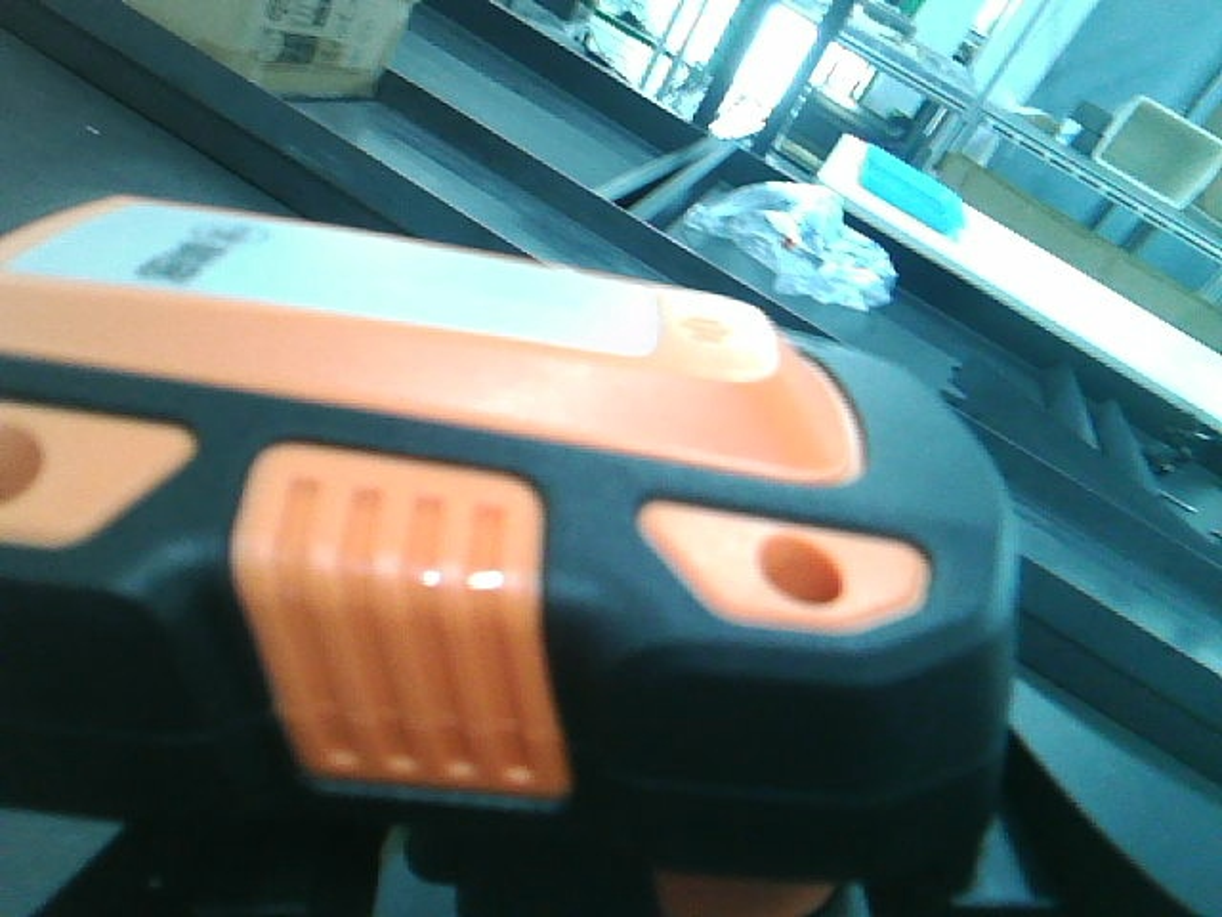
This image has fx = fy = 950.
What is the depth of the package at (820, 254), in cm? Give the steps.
True span ≈ 28.9 cm
Edge pixels: (734, 191), (885, 301)
Apparent span = √((885 − 734)² + (301 − 191)²) = 187 px
Distance from the camera = focal length × true span / apparent span = 950 × 28.9 / 187 = 146.8 cm
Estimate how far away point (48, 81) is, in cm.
76.4
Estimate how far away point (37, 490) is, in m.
0.060
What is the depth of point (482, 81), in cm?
151.5
